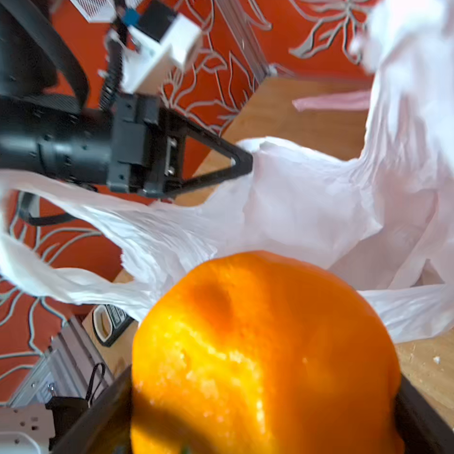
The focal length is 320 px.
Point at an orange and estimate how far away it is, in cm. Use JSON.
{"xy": [266, 365], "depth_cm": 6.6}
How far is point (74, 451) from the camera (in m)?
0.07
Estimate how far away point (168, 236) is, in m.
0.25
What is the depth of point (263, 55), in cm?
85.1
